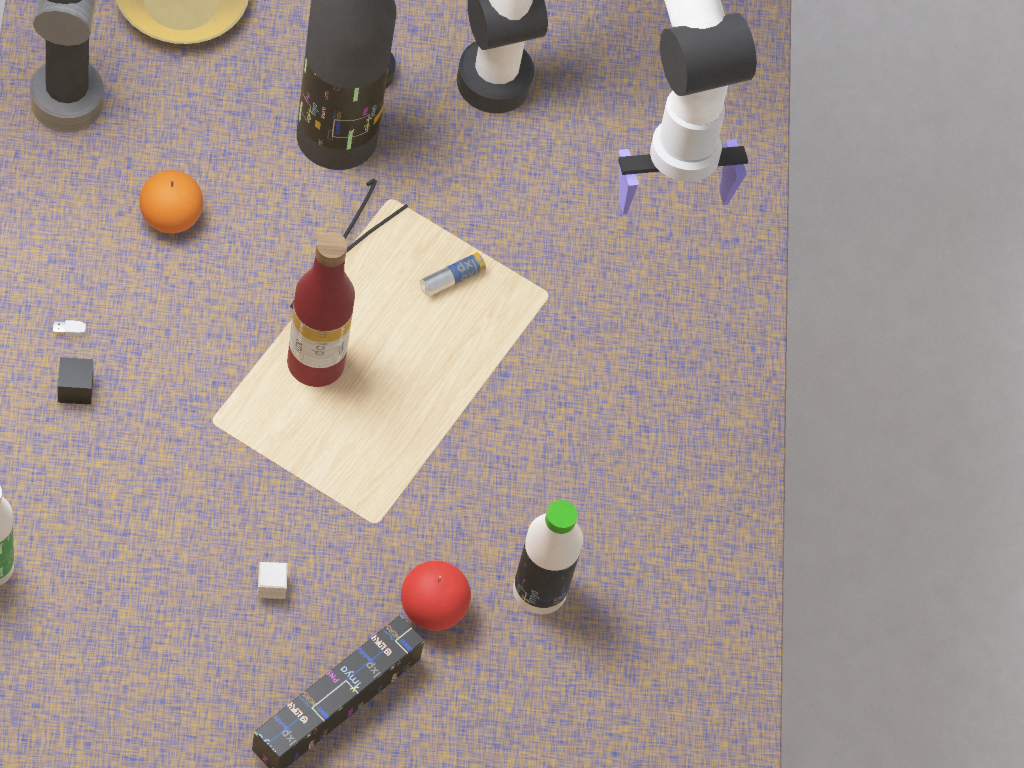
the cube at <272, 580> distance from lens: 3.24 meters
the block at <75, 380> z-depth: 3.31 meters
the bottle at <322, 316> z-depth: 3.26 meters
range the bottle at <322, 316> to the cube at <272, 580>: 0.27 meters
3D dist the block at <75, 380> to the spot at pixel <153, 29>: 0.46 meters
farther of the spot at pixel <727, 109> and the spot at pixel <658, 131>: the spot at pixel <727, 109>
